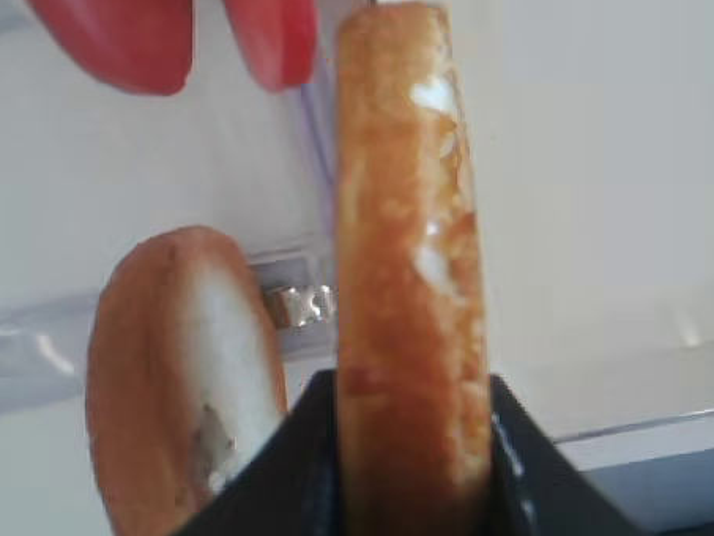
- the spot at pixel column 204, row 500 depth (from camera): 16.7 centimetres
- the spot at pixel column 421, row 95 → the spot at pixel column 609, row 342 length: 18.8 centimetres
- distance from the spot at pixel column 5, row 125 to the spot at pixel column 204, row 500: 12.9 centimetres
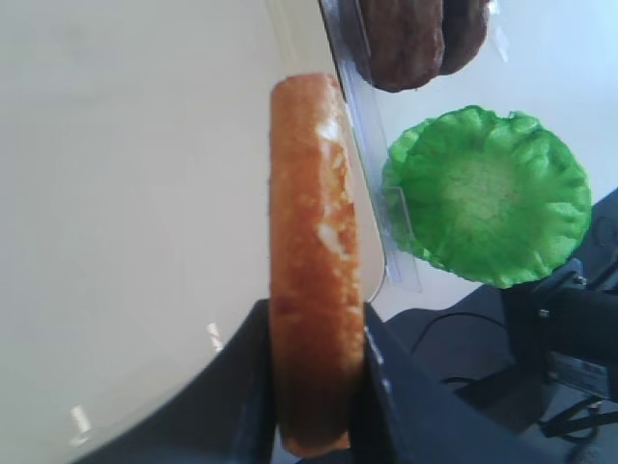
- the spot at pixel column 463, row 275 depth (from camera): 33.1 centimetres
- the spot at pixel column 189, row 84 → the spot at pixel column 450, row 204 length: 18.2 centimetres
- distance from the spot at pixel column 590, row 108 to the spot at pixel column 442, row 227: 27.7 centimetres
